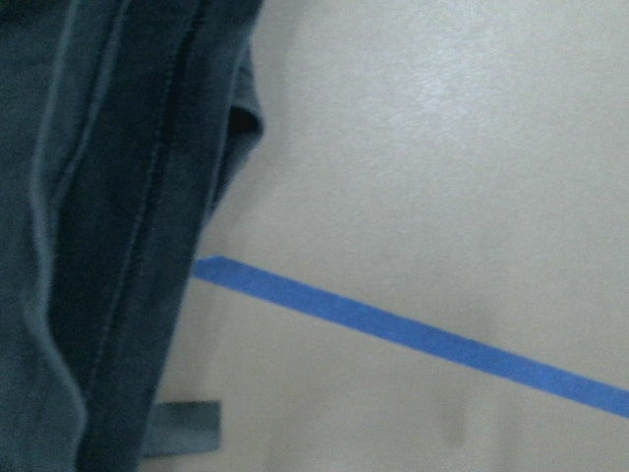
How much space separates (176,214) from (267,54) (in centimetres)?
6.8

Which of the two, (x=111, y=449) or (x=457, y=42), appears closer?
(x=111, y=449)

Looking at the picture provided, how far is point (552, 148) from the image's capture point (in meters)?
0.183

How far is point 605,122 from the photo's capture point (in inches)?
7.38

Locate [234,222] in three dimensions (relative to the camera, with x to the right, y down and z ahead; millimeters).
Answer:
(-29, -4, 162)

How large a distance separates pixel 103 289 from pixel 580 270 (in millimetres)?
178

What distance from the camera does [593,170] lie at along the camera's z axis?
0.185 m

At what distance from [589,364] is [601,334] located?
0.013 metres

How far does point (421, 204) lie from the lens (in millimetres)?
173

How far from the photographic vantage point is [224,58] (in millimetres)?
155

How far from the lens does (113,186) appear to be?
0.152 metres

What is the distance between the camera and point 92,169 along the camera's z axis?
15.0cm

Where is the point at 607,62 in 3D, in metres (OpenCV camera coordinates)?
(0.122, -0.072, 0.189)

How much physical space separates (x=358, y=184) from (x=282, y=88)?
45mm

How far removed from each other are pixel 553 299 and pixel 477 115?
0.257ft

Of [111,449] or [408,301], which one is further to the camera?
[408,301]

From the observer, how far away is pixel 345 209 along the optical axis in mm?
168

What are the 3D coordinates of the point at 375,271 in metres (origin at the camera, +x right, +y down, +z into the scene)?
(0.022, 0.014, 0.169)

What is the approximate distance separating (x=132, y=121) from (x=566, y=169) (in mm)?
166

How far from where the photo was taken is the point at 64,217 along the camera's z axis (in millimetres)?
148
